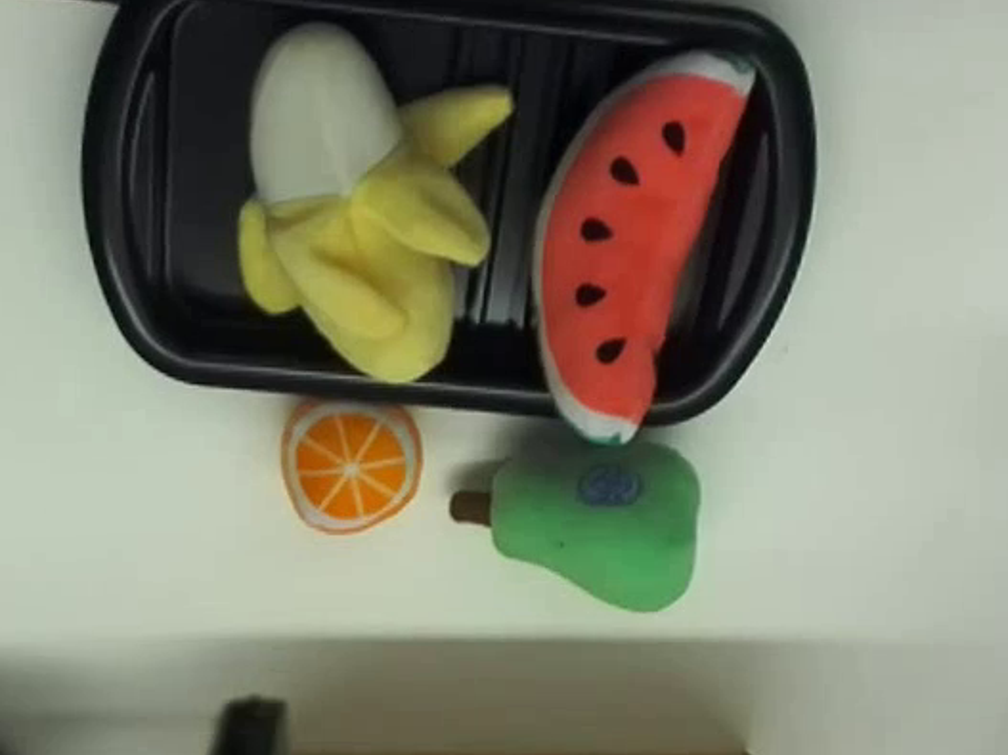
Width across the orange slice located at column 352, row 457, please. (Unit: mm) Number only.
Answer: 53
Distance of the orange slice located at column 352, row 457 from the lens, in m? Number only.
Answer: 0.535
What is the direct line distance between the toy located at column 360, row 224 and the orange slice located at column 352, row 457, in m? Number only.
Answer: 0.094
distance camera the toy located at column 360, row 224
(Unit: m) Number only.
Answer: 0.478
